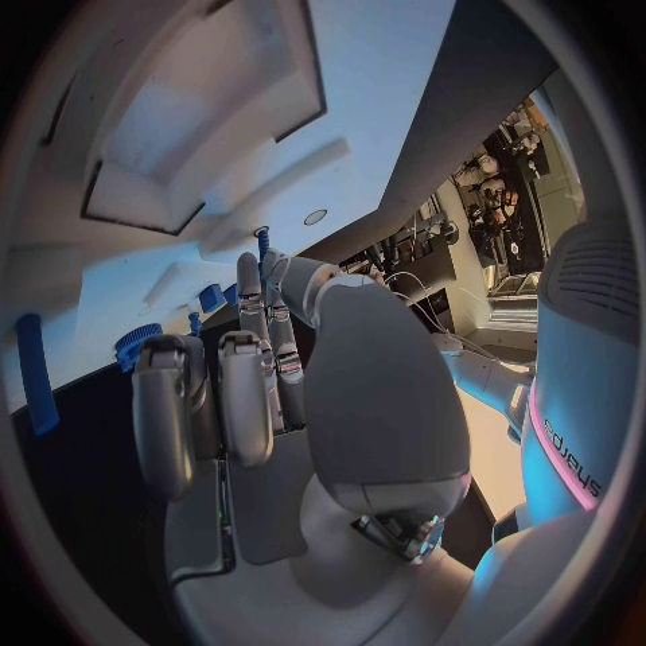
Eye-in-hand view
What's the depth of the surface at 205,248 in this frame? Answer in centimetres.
10.5cm.
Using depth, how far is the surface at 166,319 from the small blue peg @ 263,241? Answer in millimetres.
roughly 150mm
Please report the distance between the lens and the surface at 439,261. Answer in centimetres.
It's roughly 124.0cm from the lens.
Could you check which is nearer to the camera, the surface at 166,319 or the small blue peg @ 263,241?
That would be the small blue peg @ 263,241.
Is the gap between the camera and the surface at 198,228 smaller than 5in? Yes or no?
yes
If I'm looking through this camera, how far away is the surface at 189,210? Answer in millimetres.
Somewhere near 51mm.
